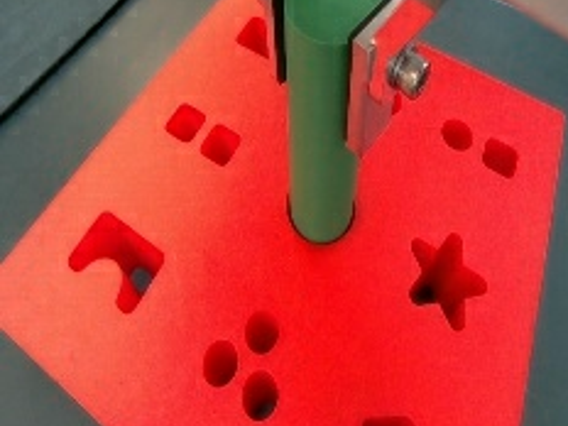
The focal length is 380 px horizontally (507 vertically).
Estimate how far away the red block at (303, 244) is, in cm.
18.6
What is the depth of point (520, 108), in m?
0.228
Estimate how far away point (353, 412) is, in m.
0.154
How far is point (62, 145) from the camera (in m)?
0.269
